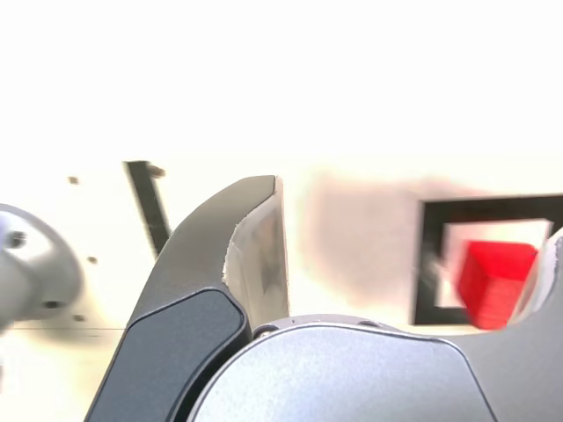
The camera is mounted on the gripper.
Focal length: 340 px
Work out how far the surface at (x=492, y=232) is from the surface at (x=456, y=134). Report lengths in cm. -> 7.3 centimeters.
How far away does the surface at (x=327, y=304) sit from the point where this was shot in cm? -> 26.2 centimeters.
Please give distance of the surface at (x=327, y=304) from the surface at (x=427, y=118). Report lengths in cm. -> 14.9 centimeters.
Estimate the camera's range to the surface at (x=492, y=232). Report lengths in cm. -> 22.1 centimeters.
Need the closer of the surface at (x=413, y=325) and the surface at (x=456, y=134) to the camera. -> The surface at (x=456, y=134).
